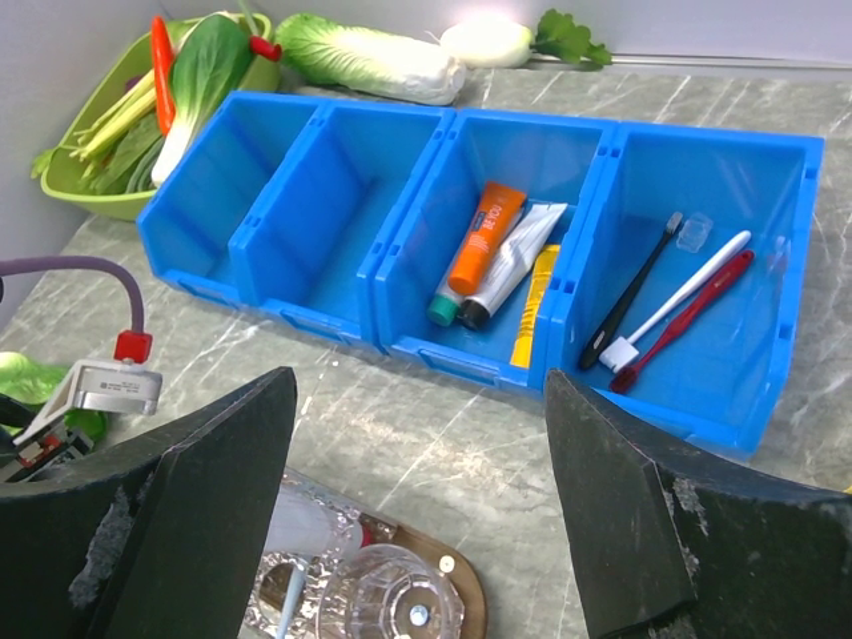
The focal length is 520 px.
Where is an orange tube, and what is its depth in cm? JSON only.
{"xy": [501, 203], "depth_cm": 55.0}
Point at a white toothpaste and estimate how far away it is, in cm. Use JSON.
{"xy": [519, 252], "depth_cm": 52.4}
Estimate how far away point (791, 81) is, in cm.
56.0
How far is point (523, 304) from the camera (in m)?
0.515
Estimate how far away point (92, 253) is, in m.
0.740
